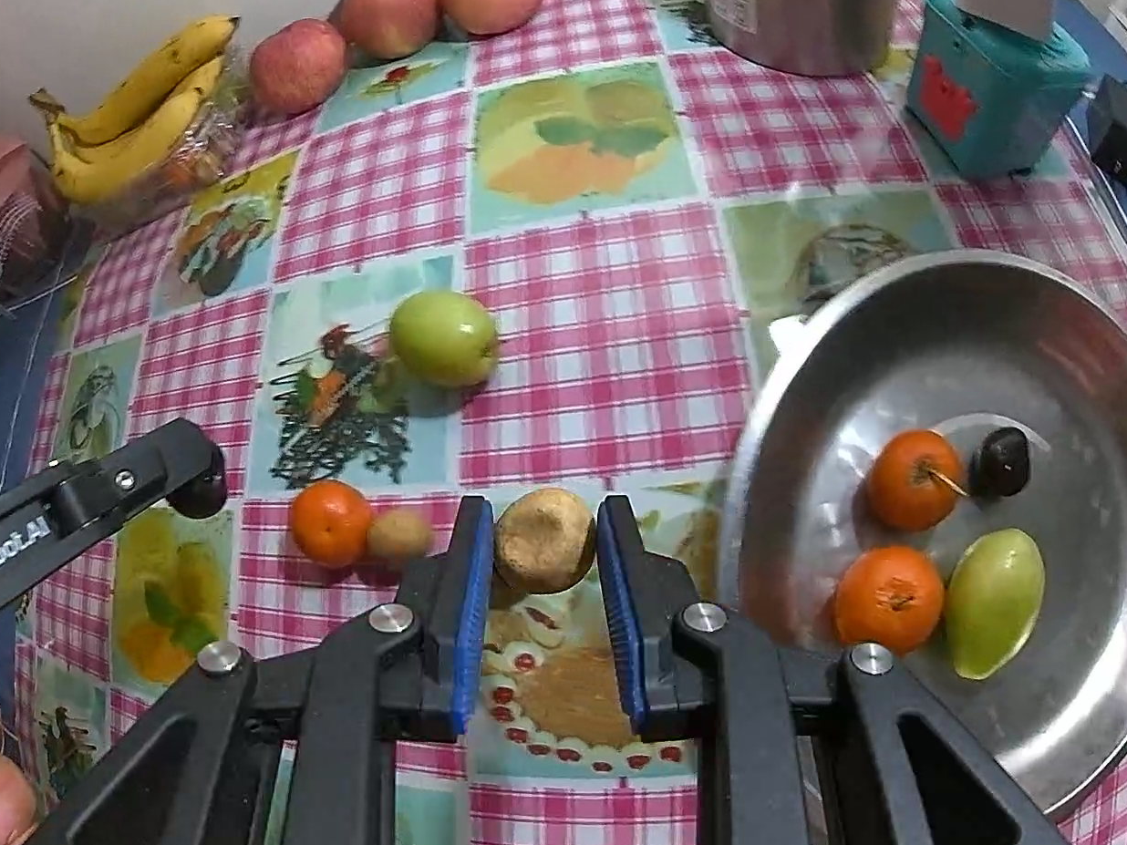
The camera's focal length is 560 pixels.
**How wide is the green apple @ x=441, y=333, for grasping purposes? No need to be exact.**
0.05 meters.

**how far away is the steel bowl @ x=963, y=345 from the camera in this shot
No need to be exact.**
0.18 meters.

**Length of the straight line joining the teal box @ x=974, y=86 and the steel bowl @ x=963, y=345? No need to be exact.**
0.12 meters.

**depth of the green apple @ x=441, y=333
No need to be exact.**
0.21 meters.

